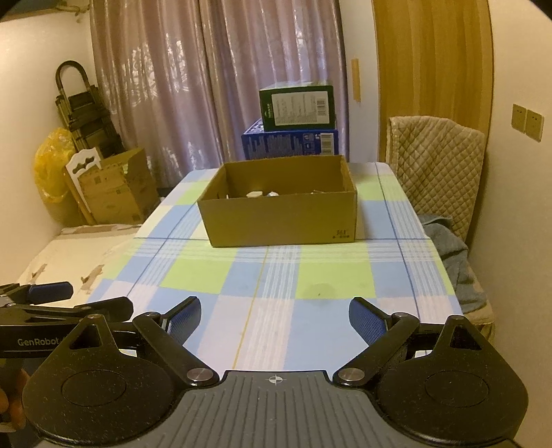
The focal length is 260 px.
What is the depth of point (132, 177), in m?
1.252
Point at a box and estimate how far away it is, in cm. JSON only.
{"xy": [315, 206], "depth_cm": 51.0}
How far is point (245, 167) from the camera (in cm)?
69.4
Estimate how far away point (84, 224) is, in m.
1.385
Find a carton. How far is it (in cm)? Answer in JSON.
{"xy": [119, 193], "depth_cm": 124.7}
